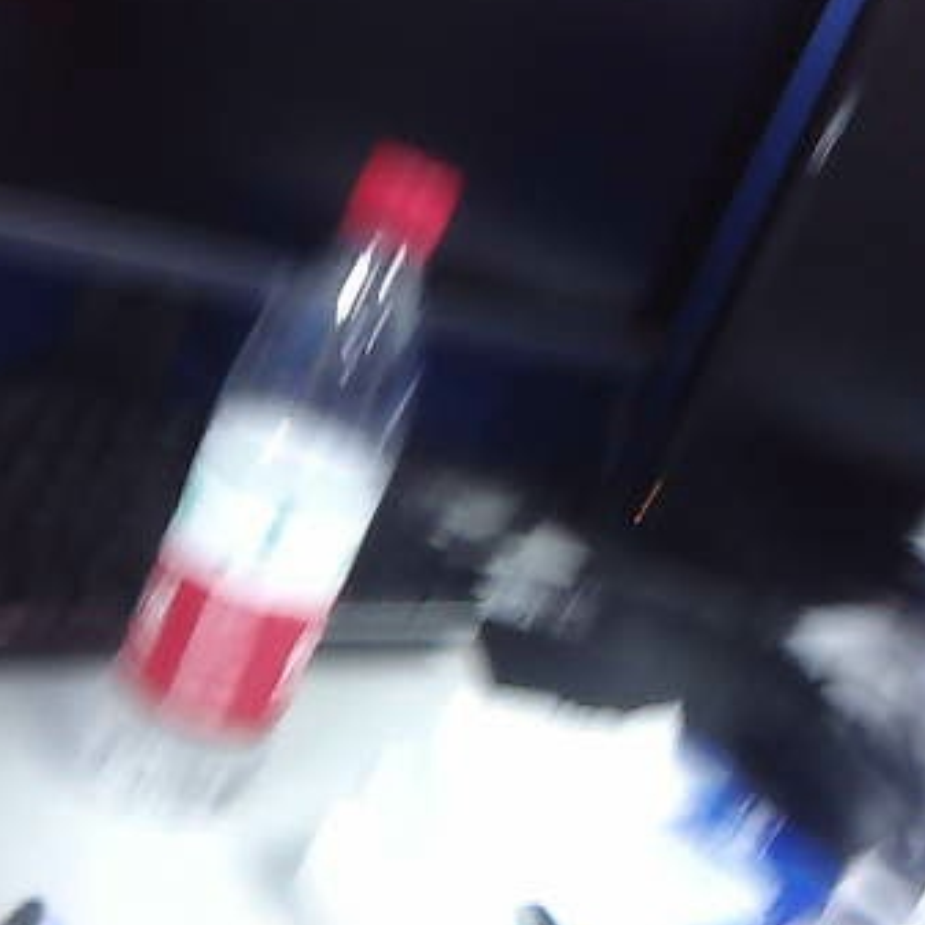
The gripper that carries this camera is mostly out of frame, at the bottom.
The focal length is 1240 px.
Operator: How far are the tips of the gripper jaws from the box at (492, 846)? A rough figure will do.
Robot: roughly 310 mm
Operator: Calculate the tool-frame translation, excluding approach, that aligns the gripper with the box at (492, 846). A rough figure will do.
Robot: right 34 mm; down 224 mm
